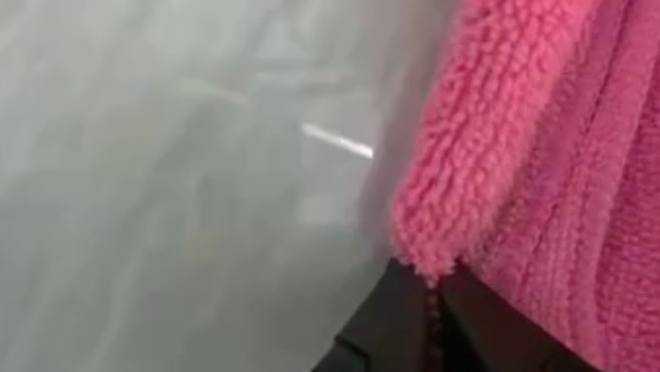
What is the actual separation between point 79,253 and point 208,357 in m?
0.028

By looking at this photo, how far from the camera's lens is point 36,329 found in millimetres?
107

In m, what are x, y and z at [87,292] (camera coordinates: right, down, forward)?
(-0.040, 0.018, 0.108)

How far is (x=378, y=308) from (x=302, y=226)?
0.033 meters

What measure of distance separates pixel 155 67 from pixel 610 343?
97 mm

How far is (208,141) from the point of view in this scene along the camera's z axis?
4.34 inches

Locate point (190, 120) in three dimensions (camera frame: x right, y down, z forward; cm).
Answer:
(-2.3, -1.1, 10.9)

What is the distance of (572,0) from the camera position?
0.361 ft

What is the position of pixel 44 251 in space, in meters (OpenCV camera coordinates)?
(-0.046, 0.011, 0.106)

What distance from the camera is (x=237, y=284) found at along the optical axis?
0.112 meters

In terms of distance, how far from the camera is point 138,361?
110mm

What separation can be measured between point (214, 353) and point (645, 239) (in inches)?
3.29

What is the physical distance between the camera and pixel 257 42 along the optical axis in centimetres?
11.1

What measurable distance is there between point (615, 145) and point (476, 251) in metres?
0.035

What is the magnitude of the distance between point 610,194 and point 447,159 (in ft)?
0.115

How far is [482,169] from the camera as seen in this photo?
107 millimetres

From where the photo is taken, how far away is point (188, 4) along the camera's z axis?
0.109 meters

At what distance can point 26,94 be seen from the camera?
0.344ft
